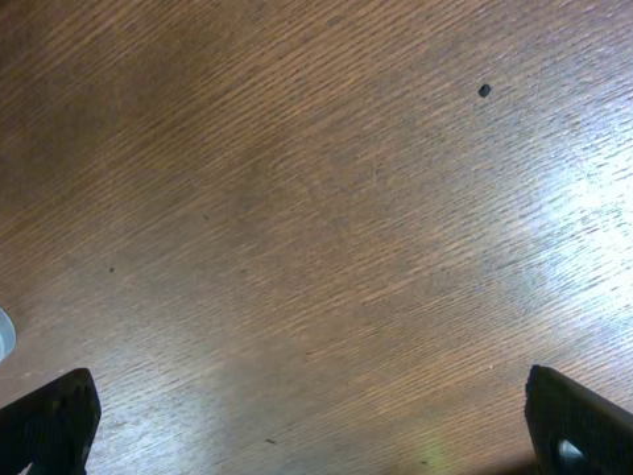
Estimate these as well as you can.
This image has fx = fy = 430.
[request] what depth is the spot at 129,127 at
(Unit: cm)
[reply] Around 17.6 cm.
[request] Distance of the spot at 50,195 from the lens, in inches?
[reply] Around 7.4 in.
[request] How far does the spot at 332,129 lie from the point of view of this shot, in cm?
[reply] Around 17.2 cm.
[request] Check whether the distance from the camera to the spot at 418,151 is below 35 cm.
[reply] Yes.
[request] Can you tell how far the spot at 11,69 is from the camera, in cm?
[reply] Around 17.1 cm.
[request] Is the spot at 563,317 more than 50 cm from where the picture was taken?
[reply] No.
